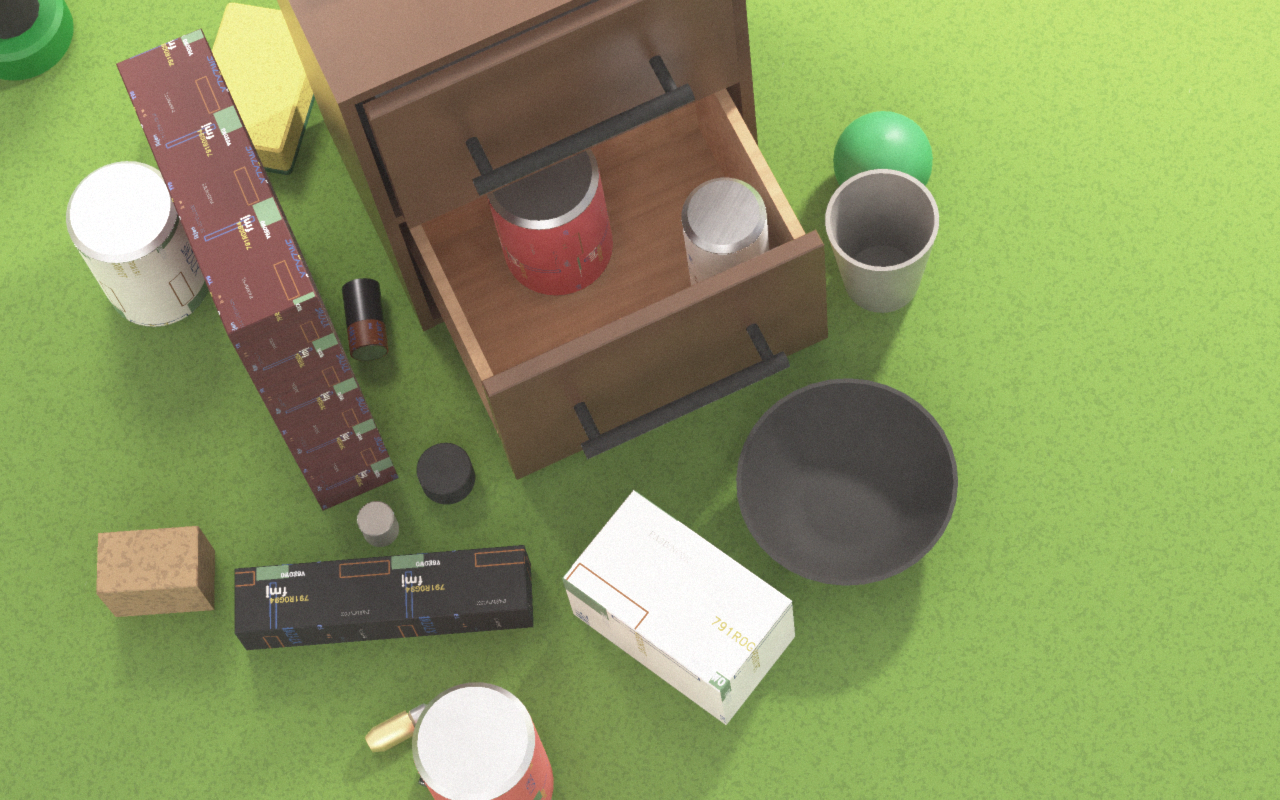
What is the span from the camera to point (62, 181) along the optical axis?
6.290 feet

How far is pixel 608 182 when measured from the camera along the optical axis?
1.870m

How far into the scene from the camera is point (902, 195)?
70.29 inches

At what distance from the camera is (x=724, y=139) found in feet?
5.906

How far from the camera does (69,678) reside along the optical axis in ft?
5.826

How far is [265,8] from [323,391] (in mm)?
385

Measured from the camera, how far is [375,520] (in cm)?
177.5

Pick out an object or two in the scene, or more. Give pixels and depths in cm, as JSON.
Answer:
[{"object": "bowl", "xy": [847, 481], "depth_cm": 178.1}]

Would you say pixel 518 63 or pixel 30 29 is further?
pixel 30 29

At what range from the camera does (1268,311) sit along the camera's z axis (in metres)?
1.807

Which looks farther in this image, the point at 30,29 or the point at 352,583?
the point at 30,29

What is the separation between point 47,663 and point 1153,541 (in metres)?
0.721

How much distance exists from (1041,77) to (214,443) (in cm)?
61.9

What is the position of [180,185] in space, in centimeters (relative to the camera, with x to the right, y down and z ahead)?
(-26.6, -12.4, 157.9)

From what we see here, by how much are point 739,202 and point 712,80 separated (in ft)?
0.255

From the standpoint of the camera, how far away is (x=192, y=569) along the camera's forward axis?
1.744 metres

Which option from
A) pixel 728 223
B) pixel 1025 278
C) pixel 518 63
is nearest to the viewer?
pixel 518 63

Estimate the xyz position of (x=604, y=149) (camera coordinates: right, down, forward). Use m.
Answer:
(-0.024, -0.170, 1.849)
